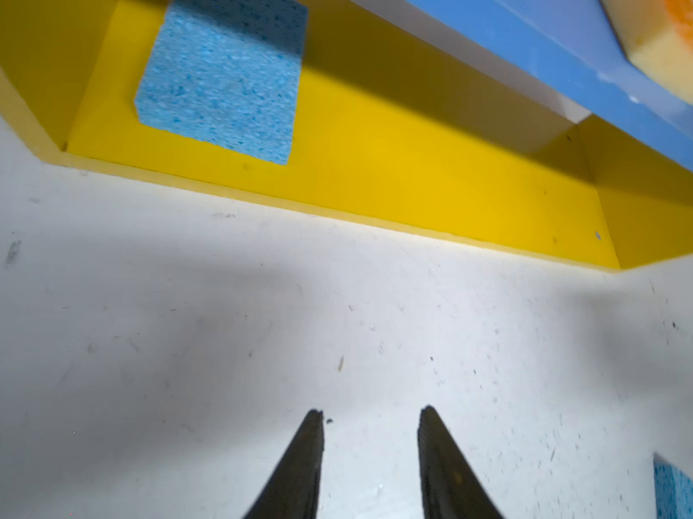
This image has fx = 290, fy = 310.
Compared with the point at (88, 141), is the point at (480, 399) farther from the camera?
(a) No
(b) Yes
(b) Yes
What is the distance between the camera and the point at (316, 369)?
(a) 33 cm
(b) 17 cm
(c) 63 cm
(b) 17 cm
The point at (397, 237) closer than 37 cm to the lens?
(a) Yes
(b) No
(a) Yes
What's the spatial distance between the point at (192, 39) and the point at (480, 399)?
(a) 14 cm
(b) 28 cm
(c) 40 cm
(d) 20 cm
(b) 28 cm
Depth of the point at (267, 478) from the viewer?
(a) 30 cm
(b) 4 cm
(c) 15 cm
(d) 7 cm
(c) 15 cm
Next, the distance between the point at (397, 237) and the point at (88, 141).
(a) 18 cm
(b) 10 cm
(a) 18 cm
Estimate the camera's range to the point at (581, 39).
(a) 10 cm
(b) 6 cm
(a) 10 cm
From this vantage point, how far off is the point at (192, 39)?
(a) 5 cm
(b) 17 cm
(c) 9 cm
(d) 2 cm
(b) 17 cm
